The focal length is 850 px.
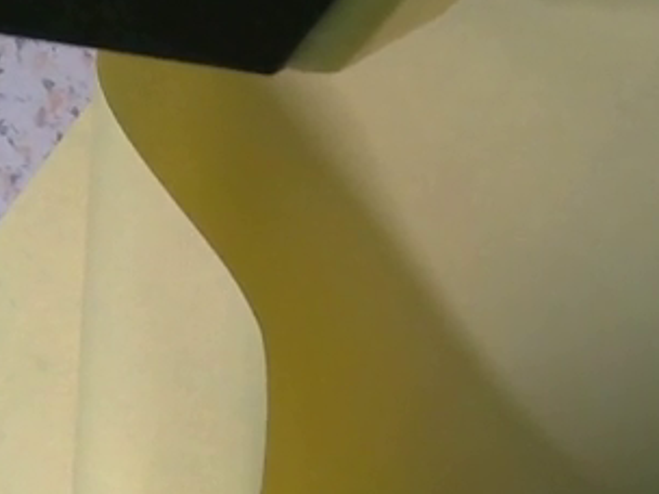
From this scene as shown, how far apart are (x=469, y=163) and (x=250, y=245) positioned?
1.26 inches

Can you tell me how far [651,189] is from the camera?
9.7 centimetres

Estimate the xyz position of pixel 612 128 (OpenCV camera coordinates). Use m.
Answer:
(0.031, -0.013, 0.100)

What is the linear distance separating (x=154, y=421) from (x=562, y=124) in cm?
7.0

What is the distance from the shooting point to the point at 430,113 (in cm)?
10.9

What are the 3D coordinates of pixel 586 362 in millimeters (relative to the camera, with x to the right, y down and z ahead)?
(29, 13, 99)

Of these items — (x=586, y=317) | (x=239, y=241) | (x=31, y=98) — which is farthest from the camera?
(x=31, y=98)

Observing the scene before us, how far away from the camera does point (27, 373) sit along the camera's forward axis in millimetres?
136

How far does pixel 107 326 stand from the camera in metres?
0.129

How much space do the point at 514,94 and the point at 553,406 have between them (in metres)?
0.037

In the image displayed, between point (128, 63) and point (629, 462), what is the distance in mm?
89

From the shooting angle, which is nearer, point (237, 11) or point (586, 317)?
point (237, 11)

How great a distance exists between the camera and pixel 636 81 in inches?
3.89

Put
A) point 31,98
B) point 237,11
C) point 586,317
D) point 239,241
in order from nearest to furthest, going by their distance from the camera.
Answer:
point 237,11 → point 586,317 → point 239,241 → point 31,98

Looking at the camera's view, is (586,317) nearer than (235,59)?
No

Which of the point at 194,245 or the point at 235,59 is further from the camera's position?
the point at 194,245

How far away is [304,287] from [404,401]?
2.0 cm

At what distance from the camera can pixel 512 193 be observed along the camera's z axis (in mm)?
104

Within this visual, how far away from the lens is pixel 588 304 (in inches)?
3.91

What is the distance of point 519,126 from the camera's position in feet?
0.342

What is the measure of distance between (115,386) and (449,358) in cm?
5.3

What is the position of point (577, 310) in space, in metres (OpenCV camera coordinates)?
(0.028, 0.007, 0.100)

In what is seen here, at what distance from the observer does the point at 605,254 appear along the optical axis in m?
0.099
